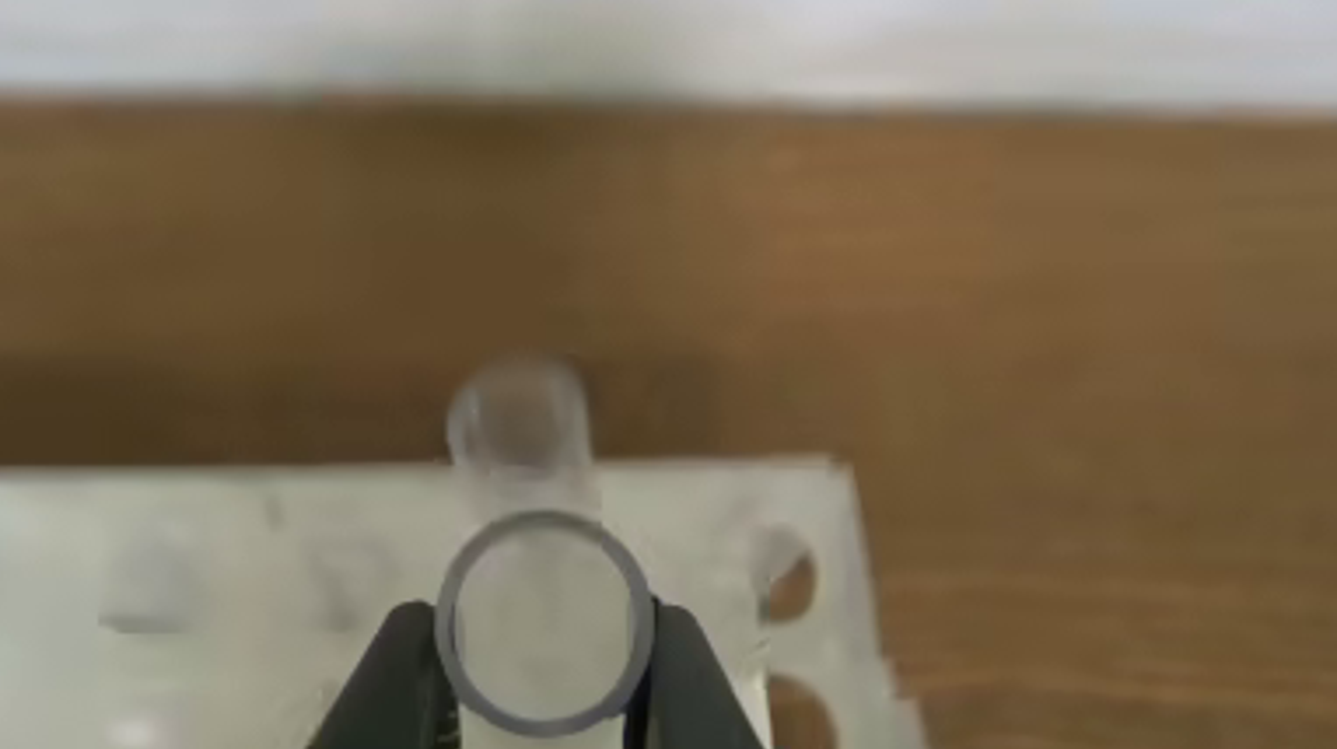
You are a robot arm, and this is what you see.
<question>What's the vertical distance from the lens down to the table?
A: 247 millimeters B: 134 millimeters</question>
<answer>A</answer>
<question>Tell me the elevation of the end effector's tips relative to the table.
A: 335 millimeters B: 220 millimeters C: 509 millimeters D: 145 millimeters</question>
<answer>D</answer>
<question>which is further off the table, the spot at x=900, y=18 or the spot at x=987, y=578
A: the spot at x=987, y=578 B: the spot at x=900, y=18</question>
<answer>B</answer>
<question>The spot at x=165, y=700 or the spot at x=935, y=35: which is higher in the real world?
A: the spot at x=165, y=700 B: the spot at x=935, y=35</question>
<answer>A</answer>
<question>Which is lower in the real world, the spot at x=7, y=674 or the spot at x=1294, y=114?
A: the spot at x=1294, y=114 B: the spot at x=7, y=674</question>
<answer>A</answer>
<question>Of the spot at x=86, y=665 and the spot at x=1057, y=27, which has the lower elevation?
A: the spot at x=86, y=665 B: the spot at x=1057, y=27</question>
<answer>B</answer>
